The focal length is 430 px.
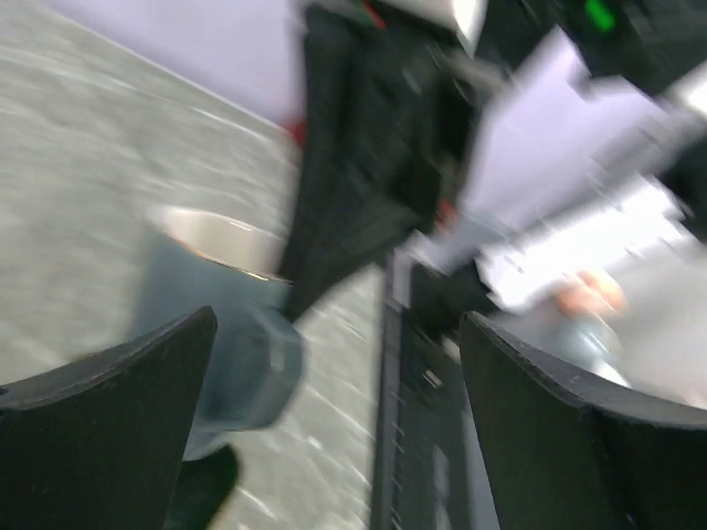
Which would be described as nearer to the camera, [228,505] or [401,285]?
[228,505]

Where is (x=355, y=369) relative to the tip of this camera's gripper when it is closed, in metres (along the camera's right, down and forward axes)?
(0.010, 0.108, 0.388)

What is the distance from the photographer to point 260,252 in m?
0.247

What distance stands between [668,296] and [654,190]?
3.399ft

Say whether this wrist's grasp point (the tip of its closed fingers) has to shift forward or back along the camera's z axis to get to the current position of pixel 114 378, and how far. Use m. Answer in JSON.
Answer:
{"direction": "back", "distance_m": 0.061}

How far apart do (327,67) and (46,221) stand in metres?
0.398

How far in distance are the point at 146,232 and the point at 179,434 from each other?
39.9 centimetres

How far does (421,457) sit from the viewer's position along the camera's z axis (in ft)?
1.734

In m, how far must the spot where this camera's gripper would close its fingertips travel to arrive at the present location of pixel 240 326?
0.050

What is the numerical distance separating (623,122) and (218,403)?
0.755 m

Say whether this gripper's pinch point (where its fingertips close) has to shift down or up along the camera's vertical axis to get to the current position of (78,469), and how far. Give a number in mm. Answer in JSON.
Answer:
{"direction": "down", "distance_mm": 19}

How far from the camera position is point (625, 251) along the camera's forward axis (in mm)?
417

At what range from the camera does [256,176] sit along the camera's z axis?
23.16 inches

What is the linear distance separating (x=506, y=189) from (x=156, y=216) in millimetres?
611

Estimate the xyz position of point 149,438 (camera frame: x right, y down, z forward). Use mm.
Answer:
(-49, 41, 104)

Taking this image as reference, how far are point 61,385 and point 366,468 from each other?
46.1 cm

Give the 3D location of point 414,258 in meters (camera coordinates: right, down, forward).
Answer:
(0.099, -0.014, 0.685)

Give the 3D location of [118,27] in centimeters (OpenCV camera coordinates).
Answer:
(-31.3, -32.4, 57.4)

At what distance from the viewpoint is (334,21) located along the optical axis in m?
0.142

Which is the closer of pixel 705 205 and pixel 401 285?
pixel 705 205

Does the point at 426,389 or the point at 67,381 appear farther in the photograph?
the point at 426,389

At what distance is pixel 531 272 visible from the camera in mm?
473

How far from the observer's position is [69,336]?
0.387 m

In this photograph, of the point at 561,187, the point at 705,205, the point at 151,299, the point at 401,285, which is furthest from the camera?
the point at 561,187

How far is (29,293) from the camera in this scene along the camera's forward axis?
0.385m

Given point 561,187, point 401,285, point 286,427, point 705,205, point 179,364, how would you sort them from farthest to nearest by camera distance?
point 561,187, point 401,285, point 286,427, point 705,205, point 179,364

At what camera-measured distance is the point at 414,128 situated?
0.147 m
